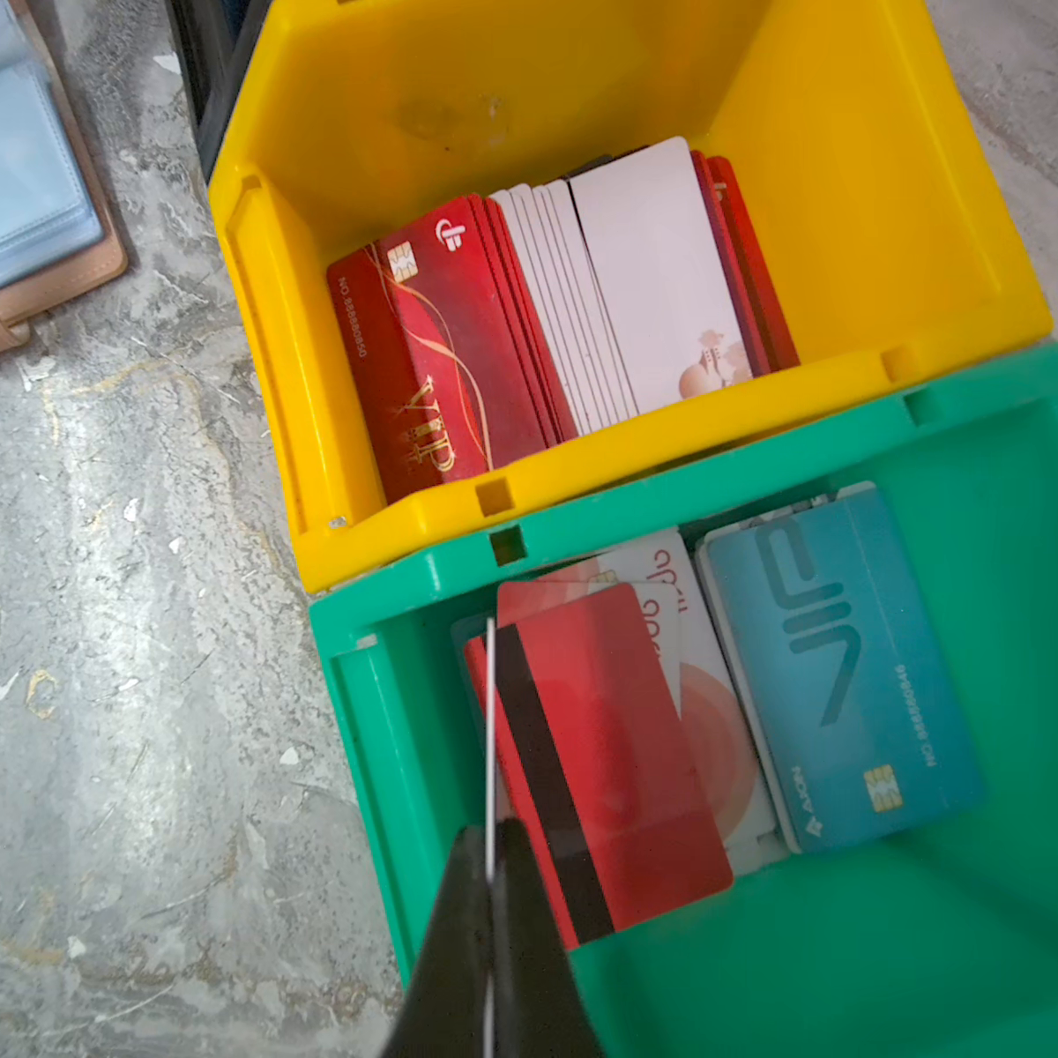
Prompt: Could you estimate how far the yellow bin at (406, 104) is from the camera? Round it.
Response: approximately 16 cm

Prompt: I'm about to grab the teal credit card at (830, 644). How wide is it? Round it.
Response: approximately 6 cm

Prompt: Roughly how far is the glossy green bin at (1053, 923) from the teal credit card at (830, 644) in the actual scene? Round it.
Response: approximately 7 cm

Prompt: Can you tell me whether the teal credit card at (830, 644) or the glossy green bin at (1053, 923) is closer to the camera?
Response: the glossy green bin

